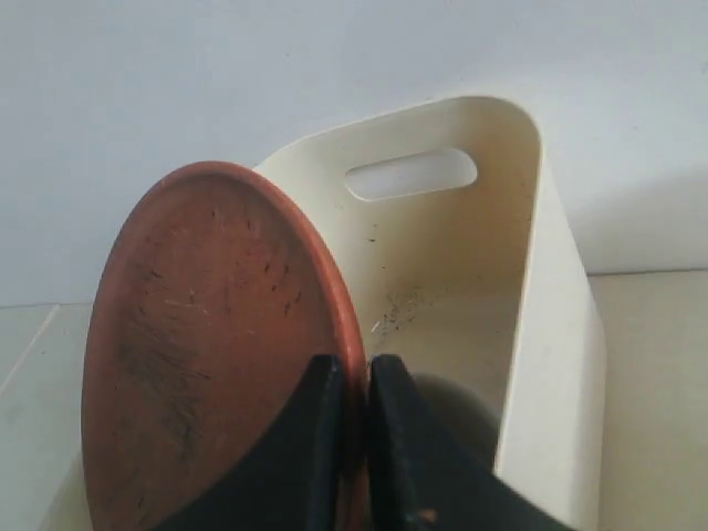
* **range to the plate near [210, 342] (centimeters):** 15
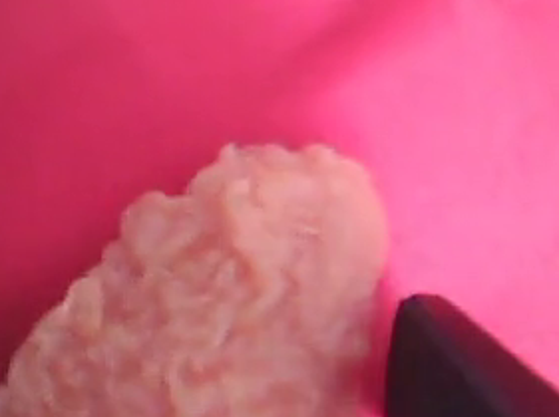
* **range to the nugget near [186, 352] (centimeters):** 11
